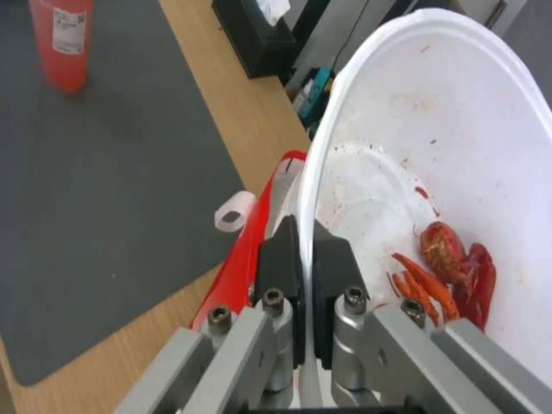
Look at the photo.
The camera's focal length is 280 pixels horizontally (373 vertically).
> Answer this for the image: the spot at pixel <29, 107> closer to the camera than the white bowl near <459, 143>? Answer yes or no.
No.
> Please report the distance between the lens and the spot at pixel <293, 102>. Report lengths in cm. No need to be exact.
107 cm.
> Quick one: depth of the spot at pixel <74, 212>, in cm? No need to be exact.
41 cm.
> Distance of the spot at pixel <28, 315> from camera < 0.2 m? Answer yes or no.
No.
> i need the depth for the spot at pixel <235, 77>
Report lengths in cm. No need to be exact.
72 cm.
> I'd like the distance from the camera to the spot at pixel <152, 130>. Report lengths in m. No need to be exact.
0.53 m.
